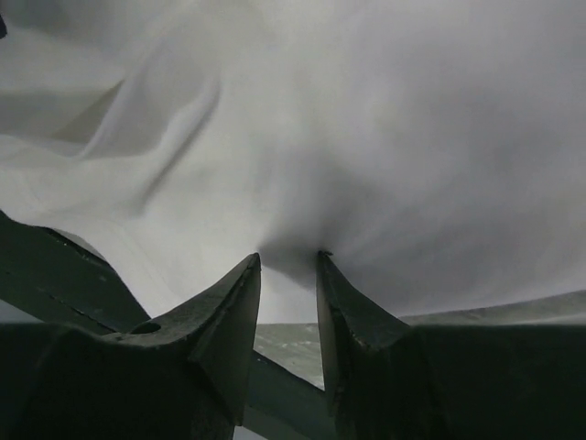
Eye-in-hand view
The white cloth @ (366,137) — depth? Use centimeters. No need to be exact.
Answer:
10 centimeters
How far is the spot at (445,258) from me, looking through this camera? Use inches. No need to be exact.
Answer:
5 inches
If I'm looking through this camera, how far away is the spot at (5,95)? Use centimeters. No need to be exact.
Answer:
13 centimeters
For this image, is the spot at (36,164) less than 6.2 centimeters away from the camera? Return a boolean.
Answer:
false
